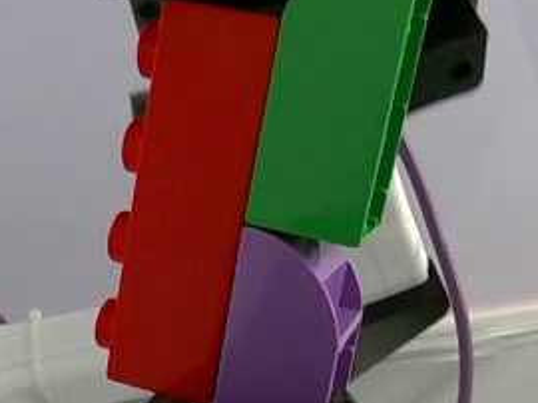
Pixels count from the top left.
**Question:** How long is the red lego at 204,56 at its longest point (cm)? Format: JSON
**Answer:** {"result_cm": 6.2}

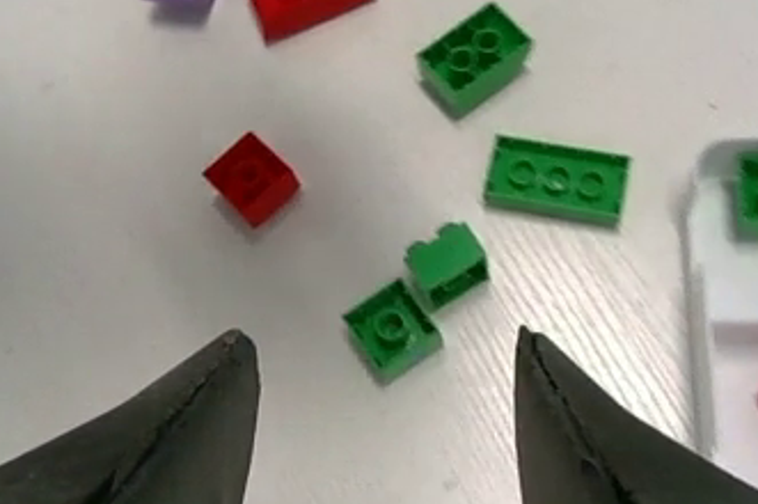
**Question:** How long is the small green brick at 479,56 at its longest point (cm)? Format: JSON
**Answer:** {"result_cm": 5.4}

